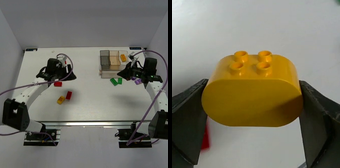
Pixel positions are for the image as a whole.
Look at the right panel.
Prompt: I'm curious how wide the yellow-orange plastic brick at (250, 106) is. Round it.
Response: 6 centimeters

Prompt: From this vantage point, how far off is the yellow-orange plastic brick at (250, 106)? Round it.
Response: 12 centimeters

